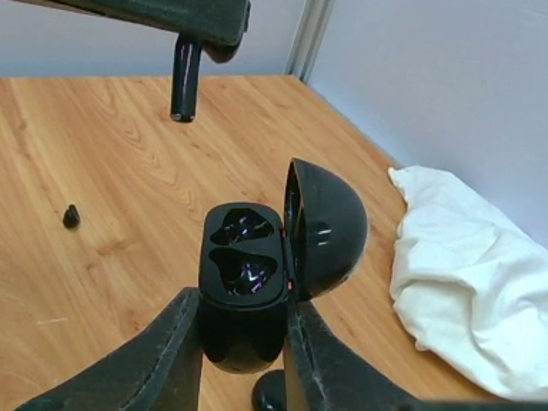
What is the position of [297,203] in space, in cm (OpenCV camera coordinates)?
(0.6, 0.0, 13.4)

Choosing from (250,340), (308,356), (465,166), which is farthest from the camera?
(465,166)

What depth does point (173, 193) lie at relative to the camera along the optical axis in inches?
22.70

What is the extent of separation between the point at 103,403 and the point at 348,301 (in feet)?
1.50

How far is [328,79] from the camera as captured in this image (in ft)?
2.96

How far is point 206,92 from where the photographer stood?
787 mm

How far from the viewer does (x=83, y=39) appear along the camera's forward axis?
720 mm

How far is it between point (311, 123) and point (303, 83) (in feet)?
0.45

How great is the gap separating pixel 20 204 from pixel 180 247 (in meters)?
0.15

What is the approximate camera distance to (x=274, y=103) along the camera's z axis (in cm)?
81.9

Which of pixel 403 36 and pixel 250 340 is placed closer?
pixel 250 340

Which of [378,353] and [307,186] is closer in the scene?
[307,186]

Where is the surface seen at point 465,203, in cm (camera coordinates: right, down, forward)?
(23.1, -0.2, 66.9)

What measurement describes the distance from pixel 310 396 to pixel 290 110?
0.75 m

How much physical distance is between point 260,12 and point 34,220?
50.9 centimetres

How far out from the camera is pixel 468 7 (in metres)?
0.68

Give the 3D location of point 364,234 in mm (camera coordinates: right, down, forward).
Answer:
(21, 7, 128)

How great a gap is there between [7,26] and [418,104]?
20.84 inches

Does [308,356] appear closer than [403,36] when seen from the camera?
Yes

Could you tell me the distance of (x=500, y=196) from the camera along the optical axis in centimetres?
68.3

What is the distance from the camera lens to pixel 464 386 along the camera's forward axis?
0.47 metres

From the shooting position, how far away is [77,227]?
1.628 feet

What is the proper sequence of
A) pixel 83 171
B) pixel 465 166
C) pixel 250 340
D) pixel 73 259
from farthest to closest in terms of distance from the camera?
pixel 465 166 > pixel 83 171 > pixel 73 259 > pixel 250 340
